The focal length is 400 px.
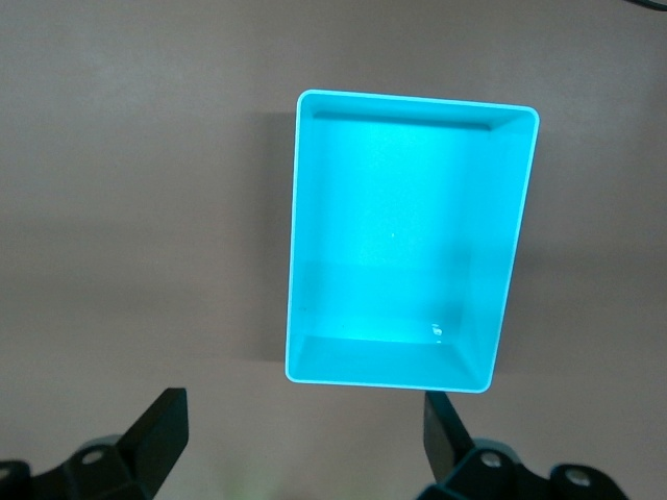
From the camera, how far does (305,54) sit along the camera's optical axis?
1.527 feet

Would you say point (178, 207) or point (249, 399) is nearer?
point (178, 207)

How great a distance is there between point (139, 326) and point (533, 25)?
61.7 centimetres

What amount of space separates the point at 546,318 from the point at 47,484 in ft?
1.85

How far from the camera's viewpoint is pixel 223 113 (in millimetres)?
480

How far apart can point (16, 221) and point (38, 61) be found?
198 millimetres

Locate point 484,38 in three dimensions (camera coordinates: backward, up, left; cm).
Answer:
(-46.1, 24.6, -17.0)

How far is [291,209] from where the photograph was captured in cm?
50.6

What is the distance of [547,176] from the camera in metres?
0.50

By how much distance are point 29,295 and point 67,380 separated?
131mm

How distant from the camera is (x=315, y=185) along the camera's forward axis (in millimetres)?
498

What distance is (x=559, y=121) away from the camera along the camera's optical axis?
48.1 centimetres

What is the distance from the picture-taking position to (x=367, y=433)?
22.86 inches

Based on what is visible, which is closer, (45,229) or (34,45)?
(34,45)

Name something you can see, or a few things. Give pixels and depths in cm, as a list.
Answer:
- cyan bin (401, 240): 51.7 cm

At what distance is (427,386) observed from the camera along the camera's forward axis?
1.487 feet

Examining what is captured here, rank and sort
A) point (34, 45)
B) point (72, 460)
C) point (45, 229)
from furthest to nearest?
1. point (45, 229)
2. point (34, 45)
3. point (72, 460)

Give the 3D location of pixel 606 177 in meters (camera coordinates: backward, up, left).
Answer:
(-0.496, 0.092, -0.335)
